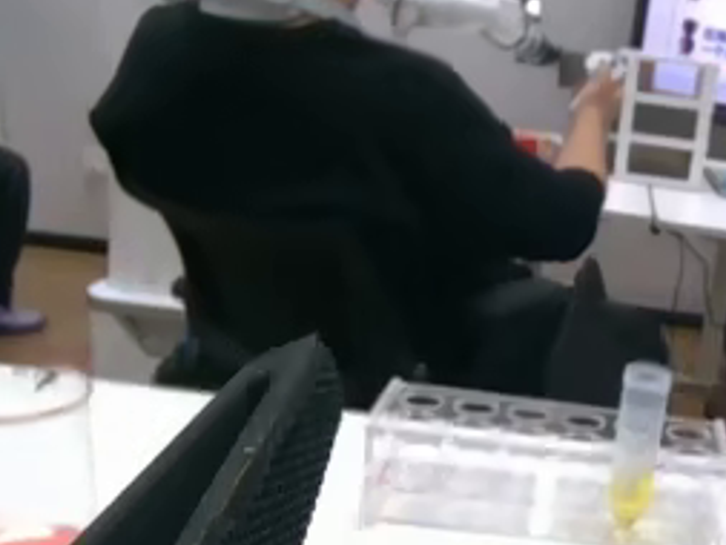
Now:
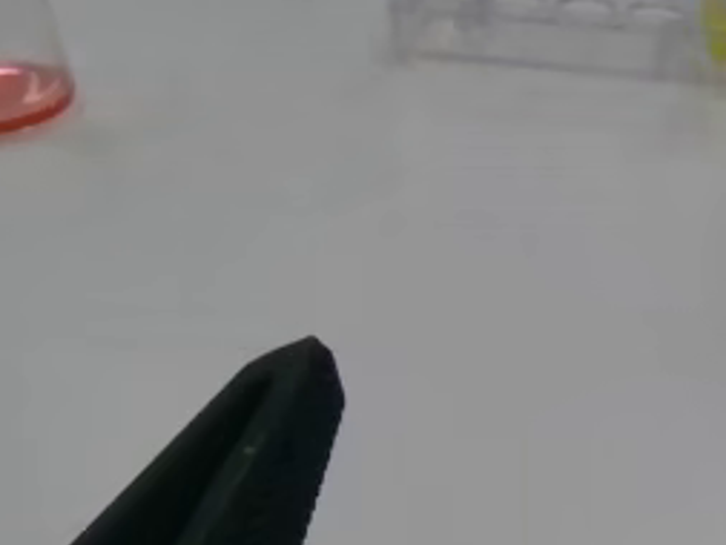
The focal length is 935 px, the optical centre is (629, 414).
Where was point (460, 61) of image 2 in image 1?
[415, 522]
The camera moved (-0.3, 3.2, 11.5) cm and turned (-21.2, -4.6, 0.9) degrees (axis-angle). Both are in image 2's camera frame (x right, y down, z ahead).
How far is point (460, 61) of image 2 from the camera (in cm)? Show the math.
In image 1: (415, 522)
Lens distortion: small
Without the rotation = (415, 522) rotated by (21.2, 4.6, -0.9) degrees = (488, 174)
Disparity in y = 174 - 61 = 113 px
Pixels from centre = 174 - 414 = -240 px
Depth = (focal length * move down - pixels from centre * move ahead) / disparity = (935 * 3.2 - (-240) * 11.5) / 113 = (2992 - (-2760)) / 113 = 5752 / 113 = 50.9 cm
